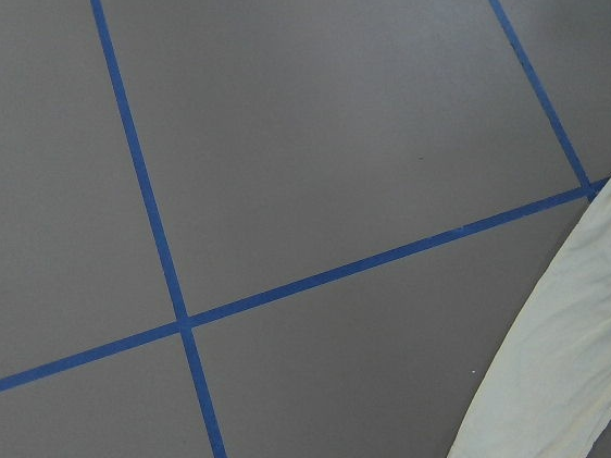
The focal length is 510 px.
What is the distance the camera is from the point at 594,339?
0.45 metres

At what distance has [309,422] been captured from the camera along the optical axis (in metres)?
0.42

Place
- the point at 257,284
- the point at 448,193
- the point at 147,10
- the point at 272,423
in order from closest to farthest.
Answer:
the point at 272,423 → the point at 257,284 → the point at 448,193 → the point at 147,10

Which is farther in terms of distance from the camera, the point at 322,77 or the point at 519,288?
the point at 322,77

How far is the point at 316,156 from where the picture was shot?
486 mm

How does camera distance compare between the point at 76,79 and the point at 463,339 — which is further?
the point at 76,79

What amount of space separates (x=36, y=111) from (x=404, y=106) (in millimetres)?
360

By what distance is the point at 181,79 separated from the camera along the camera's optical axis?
1.637 ft

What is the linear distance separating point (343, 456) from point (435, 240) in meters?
0.20

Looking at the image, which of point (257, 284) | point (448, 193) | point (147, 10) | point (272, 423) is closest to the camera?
point (272, 423)

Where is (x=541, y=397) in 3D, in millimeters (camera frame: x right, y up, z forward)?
(202, -144, 437)

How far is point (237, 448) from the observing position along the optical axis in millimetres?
417

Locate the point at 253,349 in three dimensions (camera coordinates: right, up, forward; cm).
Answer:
(-4.5, -10.4, 43.7)

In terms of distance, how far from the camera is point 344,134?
0.49 m

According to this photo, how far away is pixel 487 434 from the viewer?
427 millimetres

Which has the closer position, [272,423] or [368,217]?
[272,423]

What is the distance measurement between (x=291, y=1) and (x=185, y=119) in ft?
0.56

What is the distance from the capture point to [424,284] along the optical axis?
0.46 metres

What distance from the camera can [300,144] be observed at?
0.49 m

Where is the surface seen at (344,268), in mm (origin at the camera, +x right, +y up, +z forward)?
(35, -35, 460)

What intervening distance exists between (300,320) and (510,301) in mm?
190

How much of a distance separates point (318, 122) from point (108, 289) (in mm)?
250

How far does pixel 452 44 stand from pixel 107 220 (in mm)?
386
